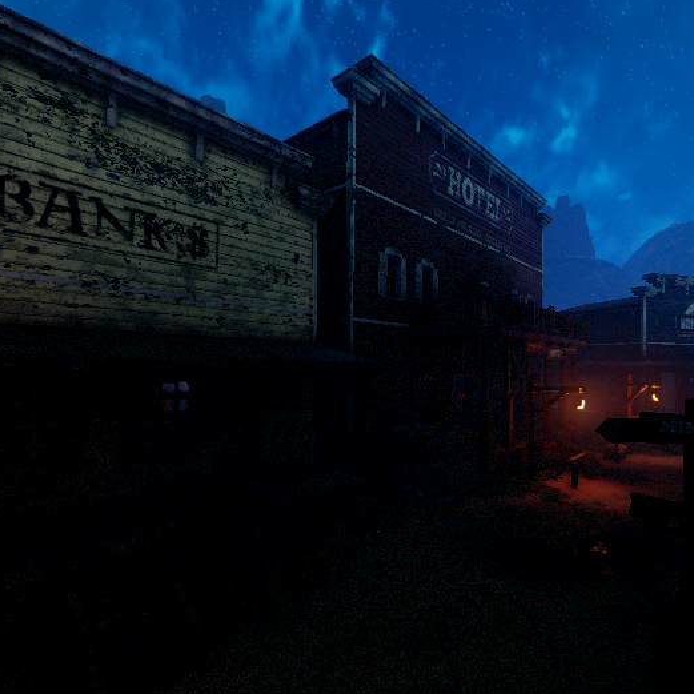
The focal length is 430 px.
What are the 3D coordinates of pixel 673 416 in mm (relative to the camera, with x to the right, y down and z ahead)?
(3559, 755, 4559)

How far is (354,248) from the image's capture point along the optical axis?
12766 mm

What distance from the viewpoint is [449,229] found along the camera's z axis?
54.9 feet

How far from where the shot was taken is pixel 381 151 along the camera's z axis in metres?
13.7

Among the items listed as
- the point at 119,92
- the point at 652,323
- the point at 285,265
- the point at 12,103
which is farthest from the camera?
the point at 652,323

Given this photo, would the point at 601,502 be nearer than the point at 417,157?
Yes

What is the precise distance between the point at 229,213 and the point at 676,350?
86.3 ft

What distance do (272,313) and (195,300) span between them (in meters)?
1.96

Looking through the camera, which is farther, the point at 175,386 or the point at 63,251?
the point at 175,386

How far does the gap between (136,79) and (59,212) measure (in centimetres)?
286

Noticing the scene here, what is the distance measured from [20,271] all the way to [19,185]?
1.35m

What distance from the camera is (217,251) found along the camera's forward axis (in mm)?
9377

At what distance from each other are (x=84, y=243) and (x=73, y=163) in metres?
1.35

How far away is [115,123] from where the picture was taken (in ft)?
25.8

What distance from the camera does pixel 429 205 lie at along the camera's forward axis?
620 inches

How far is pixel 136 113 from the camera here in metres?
8.23

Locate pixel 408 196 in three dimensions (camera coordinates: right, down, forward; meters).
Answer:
(2.12, -5.18, 14.77)

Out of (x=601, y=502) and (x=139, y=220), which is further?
(x=601, y=502)

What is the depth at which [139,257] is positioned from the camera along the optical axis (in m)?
8.20

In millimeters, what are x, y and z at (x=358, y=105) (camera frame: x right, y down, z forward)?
(366, -7243, 12982)

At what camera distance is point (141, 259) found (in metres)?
8.23

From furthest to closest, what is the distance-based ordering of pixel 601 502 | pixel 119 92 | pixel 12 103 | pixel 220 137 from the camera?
pixel 601 502 → pixel 220 137 → pixel 119 92 → pixel 12 103

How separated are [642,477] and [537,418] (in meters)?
6.09
